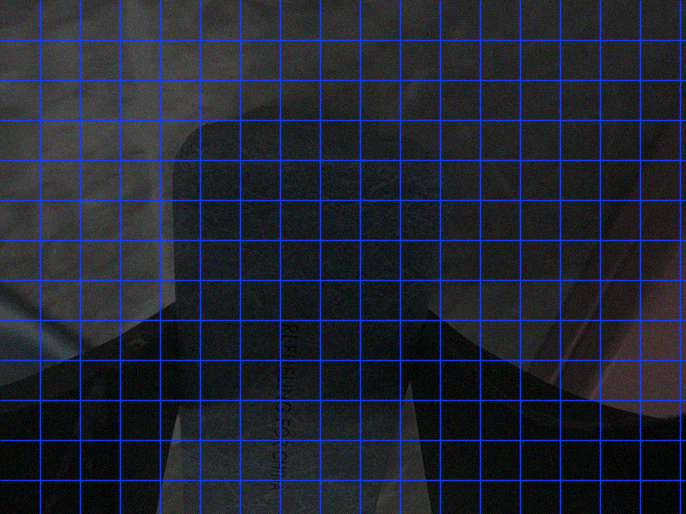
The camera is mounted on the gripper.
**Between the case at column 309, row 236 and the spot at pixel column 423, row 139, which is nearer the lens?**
case at column 309, row 236

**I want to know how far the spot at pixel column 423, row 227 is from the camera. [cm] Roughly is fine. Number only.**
11

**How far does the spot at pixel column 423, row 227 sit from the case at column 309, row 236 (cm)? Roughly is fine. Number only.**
3

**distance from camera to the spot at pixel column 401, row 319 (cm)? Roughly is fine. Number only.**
12

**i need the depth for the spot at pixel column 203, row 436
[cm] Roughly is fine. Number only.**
13

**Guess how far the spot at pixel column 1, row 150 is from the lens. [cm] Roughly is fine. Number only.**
15

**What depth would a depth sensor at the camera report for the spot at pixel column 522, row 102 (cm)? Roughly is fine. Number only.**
14

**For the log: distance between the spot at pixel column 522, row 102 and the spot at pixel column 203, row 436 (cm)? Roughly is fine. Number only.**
13

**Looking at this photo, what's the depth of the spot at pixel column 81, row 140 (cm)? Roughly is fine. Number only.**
14

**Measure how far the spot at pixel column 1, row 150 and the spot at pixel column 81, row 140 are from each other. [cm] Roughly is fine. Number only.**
3

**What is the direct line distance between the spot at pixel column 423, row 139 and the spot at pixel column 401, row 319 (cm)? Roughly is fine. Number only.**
6

